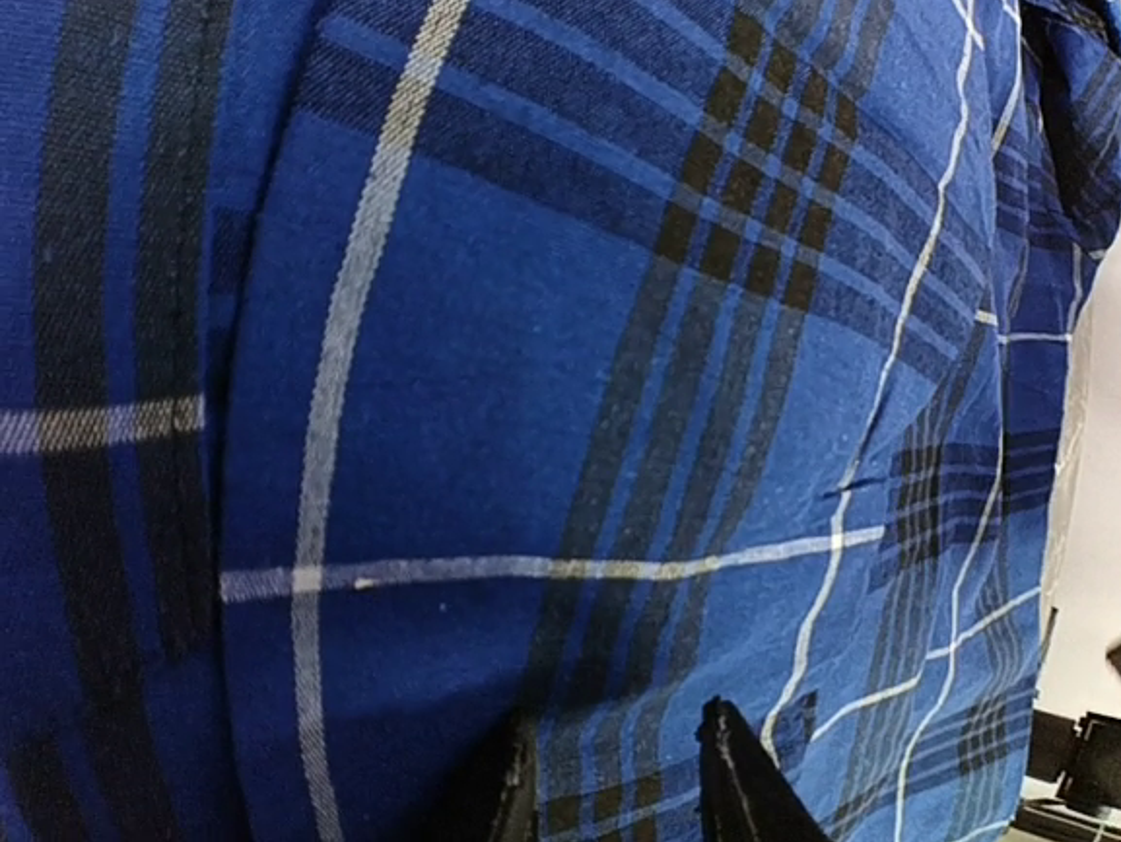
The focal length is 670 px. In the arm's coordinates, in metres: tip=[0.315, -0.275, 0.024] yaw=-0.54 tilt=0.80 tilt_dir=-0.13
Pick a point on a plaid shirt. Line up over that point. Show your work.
Plaid shirt: at (537, 310)
Going straight down, the gripper lands at: (600, 720)
Offset right in the image ≈ -0.010 m
Offset up in the image ≈ 0.063 m
Image right, in the arm's axes = (cos(yaw), sin(yaw)) = (cos(-0.54), sin(-0.54)) = (0.858, -0.514)
Image up, in the arm's axes = (-sin(yaw), cos(yaw)) = (0.514, 0.858)
Move = offset right * image right + offset up * image up = -0.010 * (0.858, -0.514) + 0.063 * (0.514, 0.858) = (0.024, 0.059) m
Goal = tip + move = (0.315, -0.275) + (0.024, 0.059) = (0.339, -0.216) m
Length of the move = sqrt(0.024^2 + 0.059^2) = 0.064 m
Lined up already (within 0.02 m)? 0.064 >= 0.02, so no
